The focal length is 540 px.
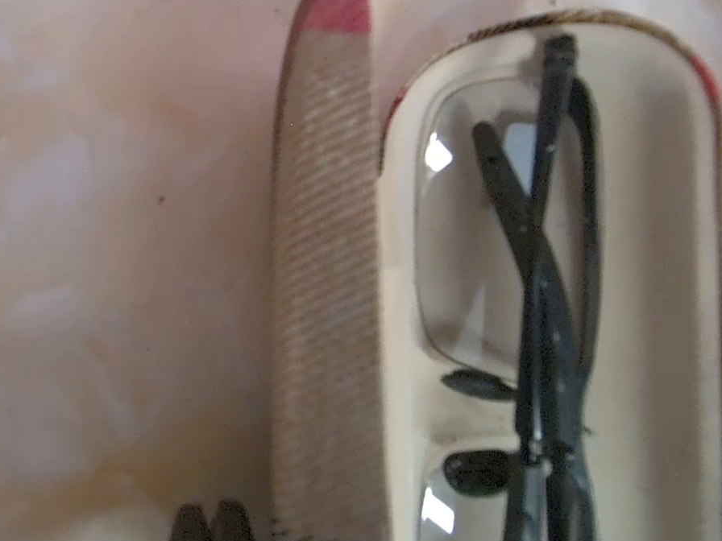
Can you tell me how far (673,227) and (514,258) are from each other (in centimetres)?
2.6

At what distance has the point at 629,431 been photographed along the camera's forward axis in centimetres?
12.5

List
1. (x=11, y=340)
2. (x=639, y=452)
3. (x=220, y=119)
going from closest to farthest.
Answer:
(x=11, y=340) < (x=220, y=119) < (x=639, y=452)

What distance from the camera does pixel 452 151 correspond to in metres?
0.127

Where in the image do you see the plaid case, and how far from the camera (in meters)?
(663, 335), 0.122 meters

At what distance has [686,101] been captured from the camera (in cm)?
11.5

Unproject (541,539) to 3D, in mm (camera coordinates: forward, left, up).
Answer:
(126, -33, -49)

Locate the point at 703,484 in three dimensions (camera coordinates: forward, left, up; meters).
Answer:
(0.122, -0.058, -0.035)

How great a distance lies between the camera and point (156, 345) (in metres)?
0.100

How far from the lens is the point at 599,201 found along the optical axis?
122 millimetres

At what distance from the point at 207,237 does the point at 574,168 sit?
0.241ft

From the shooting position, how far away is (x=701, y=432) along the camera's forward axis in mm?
122

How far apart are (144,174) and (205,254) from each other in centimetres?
2.0

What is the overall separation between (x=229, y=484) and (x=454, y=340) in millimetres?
56

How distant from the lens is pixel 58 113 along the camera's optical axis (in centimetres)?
8.4

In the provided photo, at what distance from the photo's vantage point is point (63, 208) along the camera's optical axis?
0.086m

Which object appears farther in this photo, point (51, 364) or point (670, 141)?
point (670, 141)

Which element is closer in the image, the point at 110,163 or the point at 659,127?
the point at 110,163
